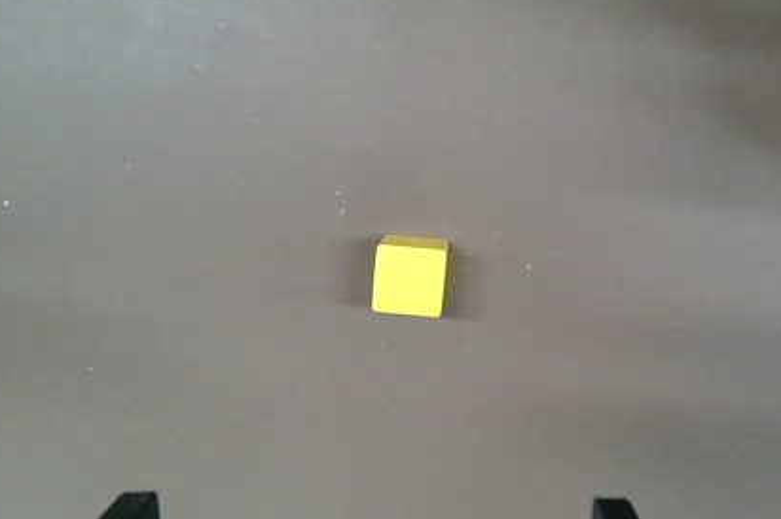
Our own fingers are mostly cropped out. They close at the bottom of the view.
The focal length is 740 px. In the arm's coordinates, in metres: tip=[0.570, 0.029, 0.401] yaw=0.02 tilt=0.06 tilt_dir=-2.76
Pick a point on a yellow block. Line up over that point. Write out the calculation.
Yellow block: at (412, 264)
Where the gripper would land: (441, 262)
Offset right in the picture ~ -0.020 m
Offset up in the picture ~ -0.002 m
Picture right, in the arm's axes = (cos(yaw), sin(yaw)) = (cos(0.02), sin(0.02)) = (1.000, 0.020)
Picture up, in the arm's axes = (-sin(yaw), cos(yaw)) = (-0.020, 1.000)
Move = offset right * picture right + offset up * picture up = -0.020 * (1.000, 0.020) + (-0.002) * (-0.020, 1.000) = (-0.020, -0.002) m
Goal = tip + move = (0.570, 0.029) + (-0.020, -0.002) = (0.550, 0.027) m
Length of the move = sqrt((-0.020)**2 + (-0.002)**2) = 0.02010 m
Lined up before the move (within 0.02 m)? 0.02010 >= 0.02, so no
